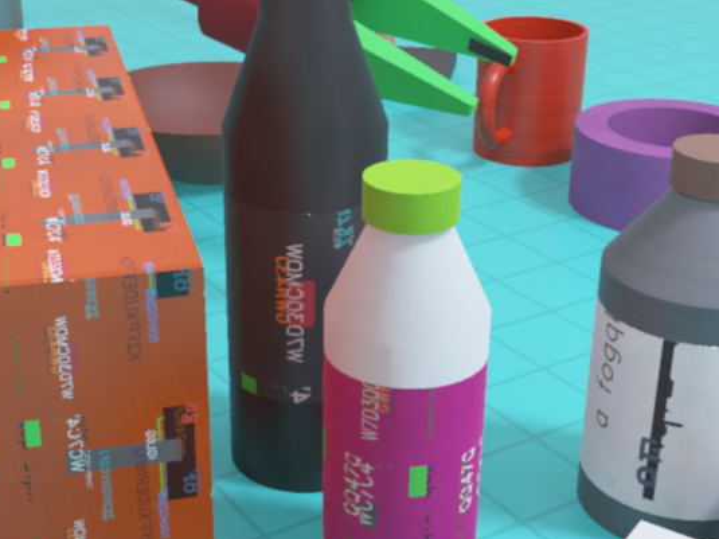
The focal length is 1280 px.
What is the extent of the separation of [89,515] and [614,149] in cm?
49.2

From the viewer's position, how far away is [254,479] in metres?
0.493

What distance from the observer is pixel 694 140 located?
0.439 metres

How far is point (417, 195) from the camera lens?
1.229 feet

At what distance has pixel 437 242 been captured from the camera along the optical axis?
1.263 ft

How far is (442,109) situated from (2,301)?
0.325 m

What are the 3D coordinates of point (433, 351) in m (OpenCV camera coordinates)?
(0.022, 0.025, 0.384)

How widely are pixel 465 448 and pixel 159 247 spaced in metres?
0.167

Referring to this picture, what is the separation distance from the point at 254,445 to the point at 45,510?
21.0 centimetres

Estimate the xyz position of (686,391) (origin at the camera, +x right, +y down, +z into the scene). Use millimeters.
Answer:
(109, 41, 432)

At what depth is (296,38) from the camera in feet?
1.401

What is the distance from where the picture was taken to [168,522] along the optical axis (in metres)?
0.288

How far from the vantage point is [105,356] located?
267mm

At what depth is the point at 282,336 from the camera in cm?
46.0

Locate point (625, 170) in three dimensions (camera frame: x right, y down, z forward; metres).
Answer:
(0.147, -0.055, 0.713)

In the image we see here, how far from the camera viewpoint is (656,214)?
17.26 inches
